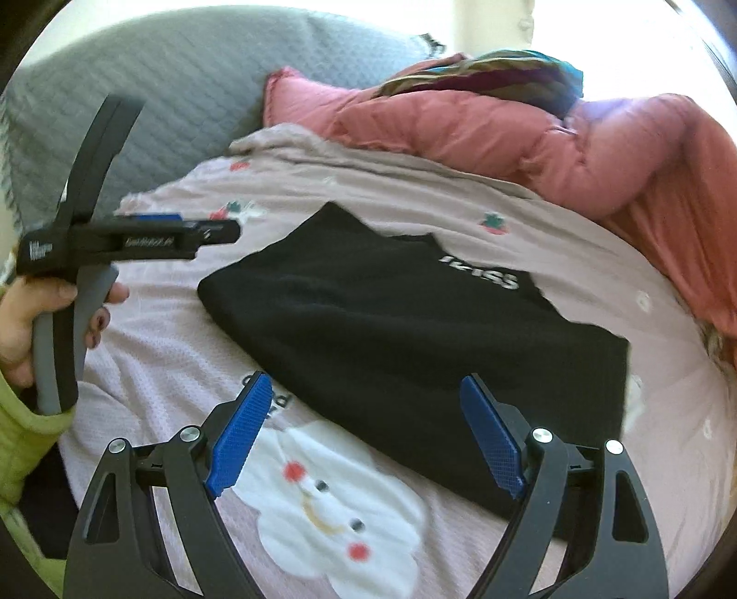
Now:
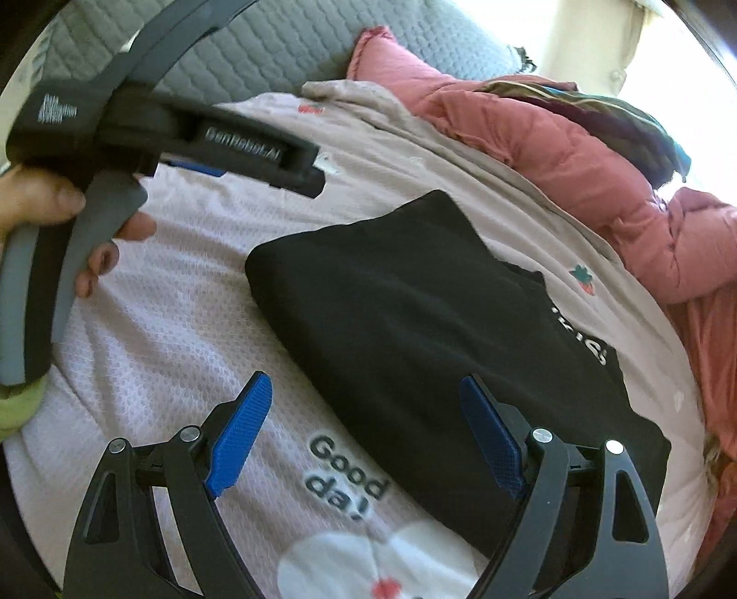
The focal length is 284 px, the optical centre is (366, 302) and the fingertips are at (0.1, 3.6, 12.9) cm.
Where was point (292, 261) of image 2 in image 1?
[227, 286]
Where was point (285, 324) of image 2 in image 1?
[235, 331]
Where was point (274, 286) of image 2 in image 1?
[221, 304]
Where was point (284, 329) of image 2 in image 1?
[236, 335]
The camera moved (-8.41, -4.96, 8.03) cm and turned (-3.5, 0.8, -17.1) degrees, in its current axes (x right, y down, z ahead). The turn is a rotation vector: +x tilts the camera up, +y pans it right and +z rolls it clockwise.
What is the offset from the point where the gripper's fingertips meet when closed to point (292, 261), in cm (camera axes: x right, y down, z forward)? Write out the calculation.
In image 1: (227, 286)
Lens distortion: too large to triangulate
Depth ≈ 16.7 cm
Right of the camera ≈ -4.5 cm
Down from the camera ≈ -2.5 cm
Offset = (right, down, depth) − fingertips = (-4.5, -2.5, 16.7) − (0.1, 3.6, 12.9) = (-4.6, -6.1, 3.8) cm
Between the fingers? no
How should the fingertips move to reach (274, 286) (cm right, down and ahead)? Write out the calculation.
In image 1: (221, 304)
Lens distortion: too large to triangulate
Depth ≈ 15.5 cm
Right of the camera ≈ -5.2 cm
Down from the camera ≈ -0.9 cm
Offset = (right, down, depth) − fingertips = (-5.2, -0.9, 15.5) − (0.1, 3.6, 12.9) = (-5.3, -4.5, 2.6) cm
Between the fingers? no
